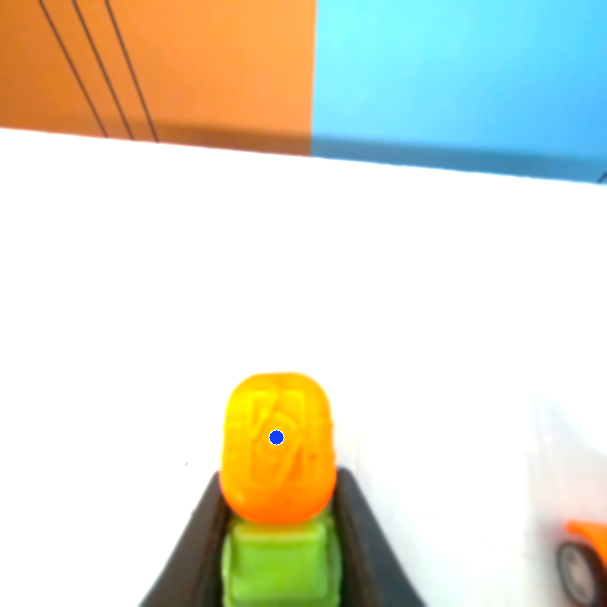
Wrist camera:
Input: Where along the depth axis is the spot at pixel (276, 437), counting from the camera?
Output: 7.4 cm.
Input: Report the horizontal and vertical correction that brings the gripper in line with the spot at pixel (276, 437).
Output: 0.0 cm to the left, 2.8 cm up.
